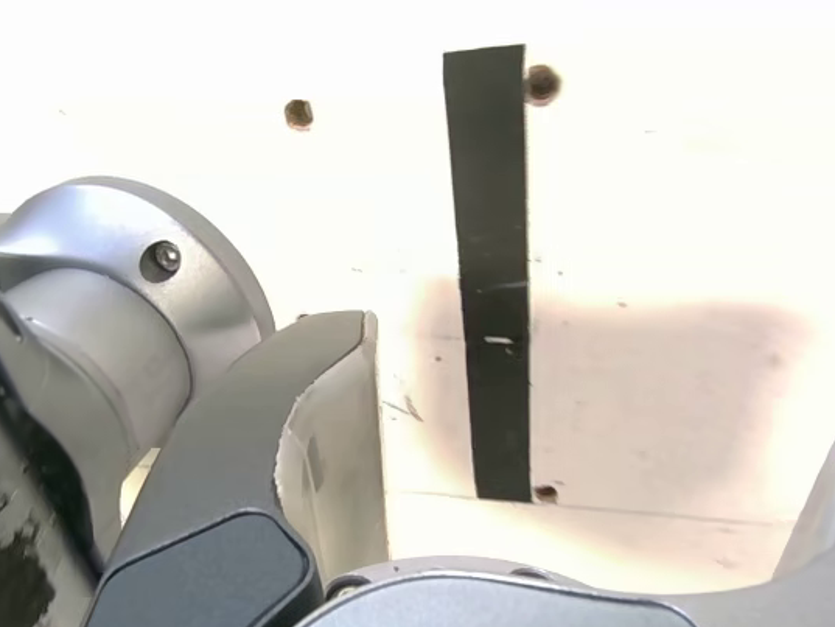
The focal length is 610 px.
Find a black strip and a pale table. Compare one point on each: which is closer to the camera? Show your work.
Black strip: at (495, 265), depth ≈ 17.5 cm
Pale table: at (686, 187), depth ≈ 15.1 cm
Comparison: 15.1 < 17.5
Closer: pale table
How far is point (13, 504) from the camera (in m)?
0.14
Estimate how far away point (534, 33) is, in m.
0.14
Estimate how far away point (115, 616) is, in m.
0.07
